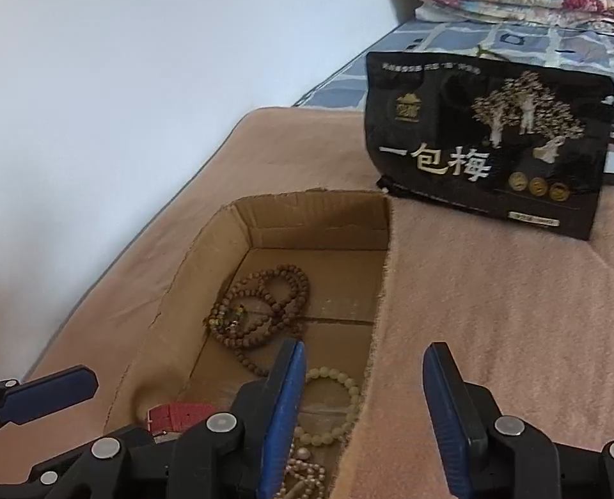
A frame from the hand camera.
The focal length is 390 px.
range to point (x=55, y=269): 423 mm
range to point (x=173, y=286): 315 mm
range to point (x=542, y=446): 64 mm
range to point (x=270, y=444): 79 mm
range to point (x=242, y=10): 560 mm
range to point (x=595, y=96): 226 mm
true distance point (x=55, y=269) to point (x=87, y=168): 131 mm
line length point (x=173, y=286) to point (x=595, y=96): 373 mm
